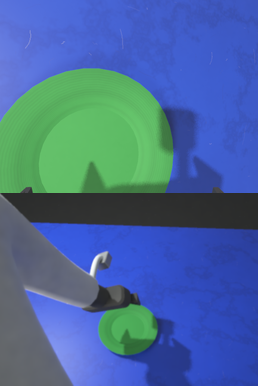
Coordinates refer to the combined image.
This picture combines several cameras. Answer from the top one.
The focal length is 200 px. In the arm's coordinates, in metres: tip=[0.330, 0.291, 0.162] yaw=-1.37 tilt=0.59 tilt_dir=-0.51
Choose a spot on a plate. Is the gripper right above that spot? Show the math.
Plate: at (86, 137)
Spot straight below the gripper: (84, 152)
Offset right in the picture ~ 0.002 m
Offset up in the picture ~ 0.015 m
Picture right, in the arm's axes = (cos(yaw), sin(yaw)) = (cos(-1.37), sin(-1.37)) = (0.199, -0.980)
Picture up, in the arm's axes = (-sin(yaw), cos(yaw)) = (0.980, 0.199)
Move = offset right * picture right + offset up * picture up = 0.002 * (0.199, -0.980) + 0.015 * (0.980, 0.199) = (0.015, 0.001) m
Target = tip + move = (0.330, 0.291) + (0.015, 0.001) = (0.345, 0.292) m
Distance to move = sqrt(0.015**2 + 0.001**2) = 0.015 m
Lined up (within 0.02 m)? 0.015 < 0.02, so yes
